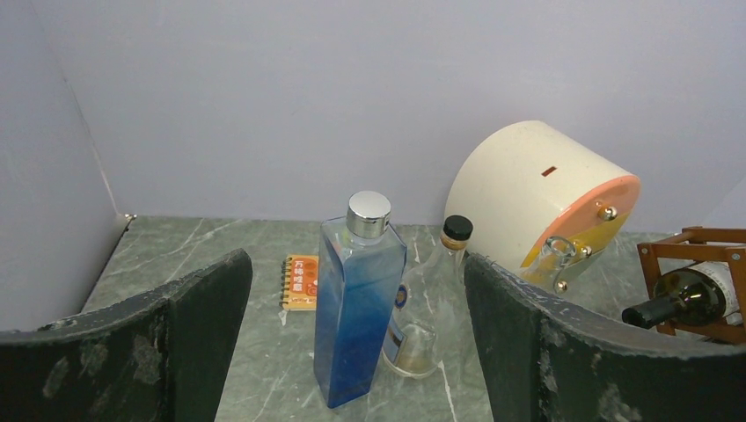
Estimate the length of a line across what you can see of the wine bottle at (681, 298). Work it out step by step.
Real span ≈ 6.9 cm
Edge pixels: (680, 268), (682, 323)
Span in the image = √((682 - 680)² + (323 - 268)²) = 55 px
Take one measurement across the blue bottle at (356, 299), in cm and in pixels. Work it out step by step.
Real span ≈ 7.6 cm
Edge pixels: (317, 297), (393, 301)
Span in the image = √((393 - 317)² + (301 - 297)²) = 76 px
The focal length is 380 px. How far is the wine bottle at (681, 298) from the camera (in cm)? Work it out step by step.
Depth = focal length · real span / span in the image = 380 · 6.9 / 55 = 47.7 cm
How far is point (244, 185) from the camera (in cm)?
66.7
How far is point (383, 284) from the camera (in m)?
0.333
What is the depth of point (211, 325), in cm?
10.8
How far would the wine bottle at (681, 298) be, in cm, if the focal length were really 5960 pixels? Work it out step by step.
Depth = focal length · real span / span in the image = 5960 · 6.9 / 55 = 747.7 cm
